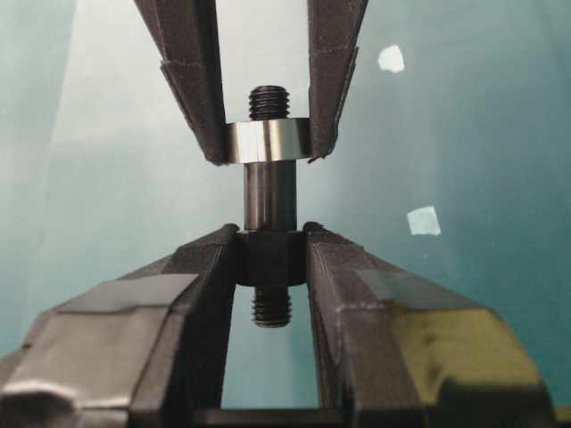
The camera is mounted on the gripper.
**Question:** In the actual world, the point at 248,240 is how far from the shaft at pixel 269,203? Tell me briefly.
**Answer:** I'd say 1.2 centimetres.

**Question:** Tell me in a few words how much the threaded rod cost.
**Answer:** Can't tell from the photo.

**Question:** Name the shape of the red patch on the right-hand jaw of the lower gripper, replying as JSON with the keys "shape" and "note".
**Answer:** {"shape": null, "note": "There is no red patch on that jaw; the coloured patch on it is yellow."}

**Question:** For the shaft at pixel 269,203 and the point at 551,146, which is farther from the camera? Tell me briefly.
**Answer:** Farther: the point at 551,146

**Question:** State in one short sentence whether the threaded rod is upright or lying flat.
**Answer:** The threaded rod is upright.

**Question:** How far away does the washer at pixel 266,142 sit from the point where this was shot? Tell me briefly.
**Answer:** Around 15.7 centimetres.

